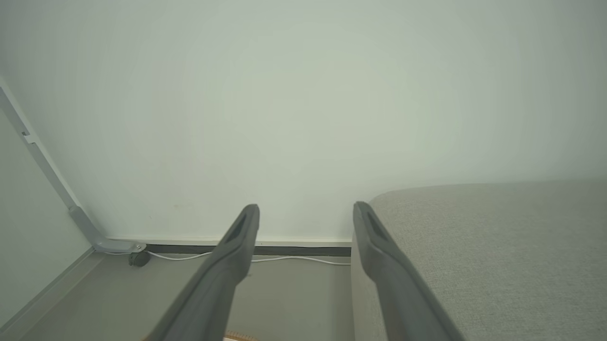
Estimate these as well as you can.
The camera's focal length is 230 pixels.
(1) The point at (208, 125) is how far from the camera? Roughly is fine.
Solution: 61 cm
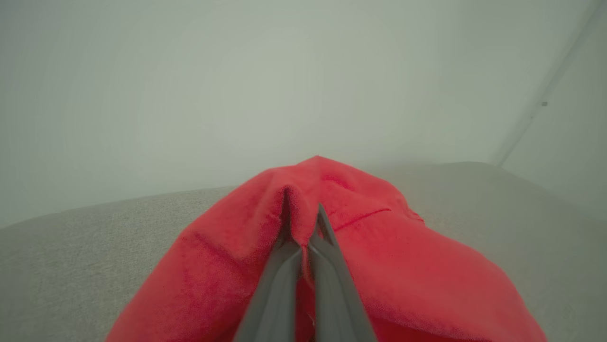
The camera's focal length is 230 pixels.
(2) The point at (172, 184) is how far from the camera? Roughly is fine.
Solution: 41 cm
